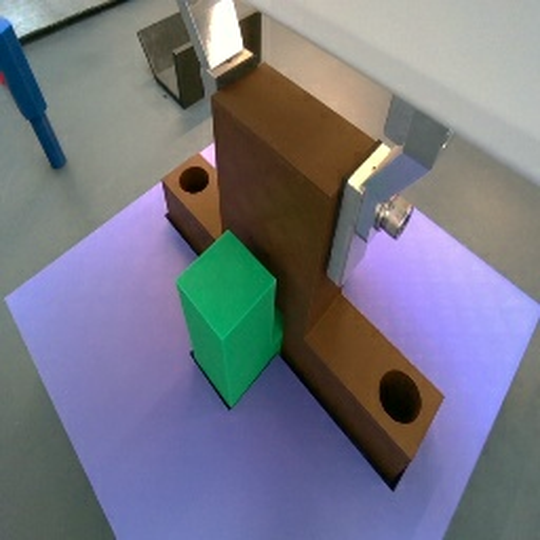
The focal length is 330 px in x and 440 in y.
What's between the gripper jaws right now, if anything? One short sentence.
The upright part of a brown block with a hole in each end of its base.

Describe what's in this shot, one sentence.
Metal gripper jaws are around a brown block with a holed base, next to a green block on a purple sheet, with a blue object and a dark U-shaped metal piece on the grey surface behind.

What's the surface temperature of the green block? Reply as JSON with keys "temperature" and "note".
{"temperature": null, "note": "can't tell from a photo"}

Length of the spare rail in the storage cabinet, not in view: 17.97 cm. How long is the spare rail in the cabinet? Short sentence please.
The spare rail is 17.97 cm long.

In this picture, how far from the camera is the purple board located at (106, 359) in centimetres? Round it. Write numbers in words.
eighteen centimetres

